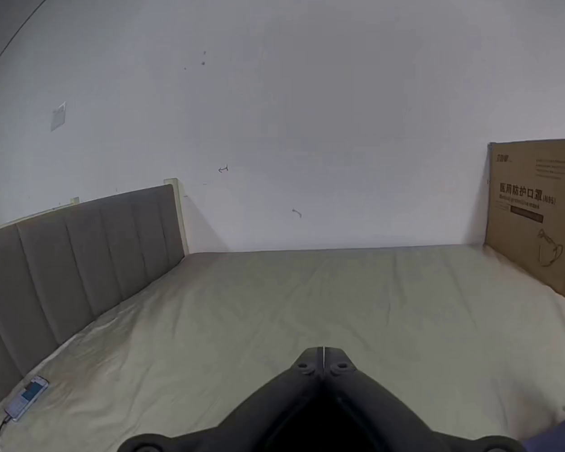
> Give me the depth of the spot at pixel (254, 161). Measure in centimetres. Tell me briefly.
Maybe 112.7 cm.
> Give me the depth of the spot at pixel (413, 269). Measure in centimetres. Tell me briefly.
Maybe 80.5 cm.
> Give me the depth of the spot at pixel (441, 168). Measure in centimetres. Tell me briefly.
Maybe 96.0 cm.
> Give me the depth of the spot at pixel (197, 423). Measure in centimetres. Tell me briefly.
Maybe 31.9 cm.
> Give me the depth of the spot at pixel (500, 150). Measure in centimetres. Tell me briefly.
Maybe 80.6 cm.
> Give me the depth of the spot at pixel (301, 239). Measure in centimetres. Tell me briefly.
Maybe 116.4 cm.
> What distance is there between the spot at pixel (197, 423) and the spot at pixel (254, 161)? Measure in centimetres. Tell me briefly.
Roughly 100.6 cm in a straight line.
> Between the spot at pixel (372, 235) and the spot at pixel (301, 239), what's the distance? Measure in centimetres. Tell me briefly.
About 32.0 cm, straight-line.
